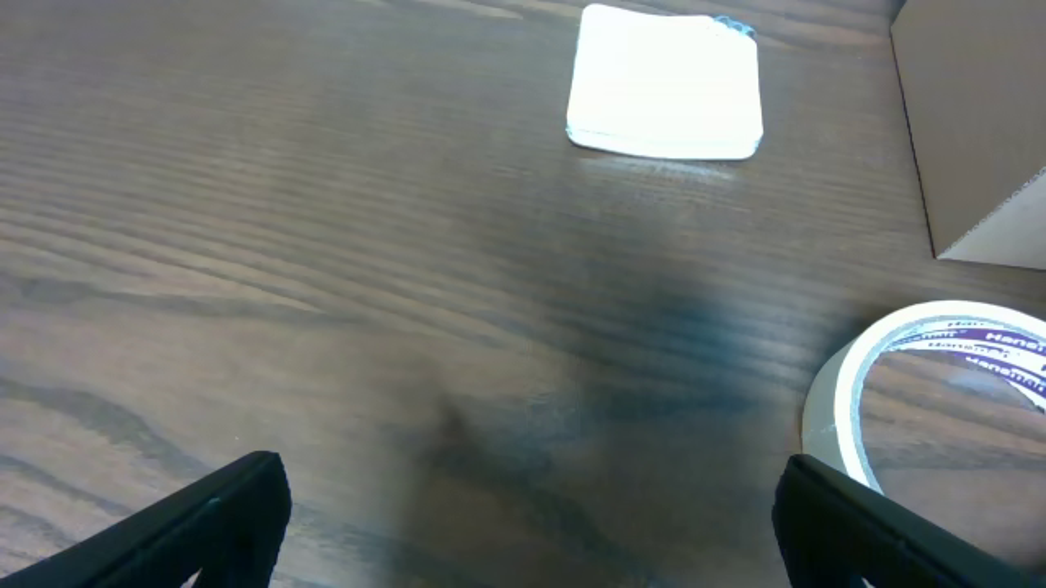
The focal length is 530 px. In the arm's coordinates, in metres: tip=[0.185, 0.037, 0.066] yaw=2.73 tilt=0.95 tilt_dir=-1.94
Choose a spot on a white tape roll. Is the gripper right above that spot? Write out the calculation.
White tape roll: pixel (924, 384)
Going straight down, the gripper lands at: (536, 522)
Offset right in the picture ≈ 0.130 m
Offset up in the picture ≈ 0.042 m
Picture right, in the arm's axes = (cos(yaw), sin(yaw)) = (cos(2.73), sin(2.73)) = (-0.916, 0.400)
Picture up, in the arm's axes = (-sin(yaw), cos(yaw)) = (-0.400, -0.916)
Move = offset right × picture right + offset up × picture up = 0.130 × (-0.916, 0.400) + 0.042 × (-0.400, -0.916) = (-0.136, 0.014) m
Target = tip + move = (0.185, 0.037) + (-0.136, 0.014) = (0.049, 0.051) m
Distance to move = √((-0.136)² + 0.014²) = 0.137 m
Lined up (within 0.02 m)? 0.137 ≥ 0.02, so no
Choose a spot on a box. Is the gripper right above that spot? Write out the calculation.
Box: pixel (981, 133)
Going straight down, the gripper lands at: (536, 522)
Offset right in the picture ≈ 0.152 m
Offset up in the picture ≈ 0.119 m
Picture right, in the arm's axes = (cos(yaw), sin(yaw)) = (cos(2.73), sin(2.73)) = (-0.916, 0.400)
Picture up, in the arm's axes = (-sin(yaw), cos(yaw)) = (-0.400, -0.916)
Move = offset right × picture right + offset up × picture up = 0.152 × (-0.916, 0.400) + 0.119 × (-0.400, -0.916) = (-0.187, -0.048) m
Target = tip + move = (0.185, 0.037) + (-0.187, -0.048) = (-0.002, -0.011) m
Distance to move = √((-0.187)² + (-0.048)²) = 0.193 m
Lined up (within 0.02 m)? 0.193 ≥ 0.02, so no
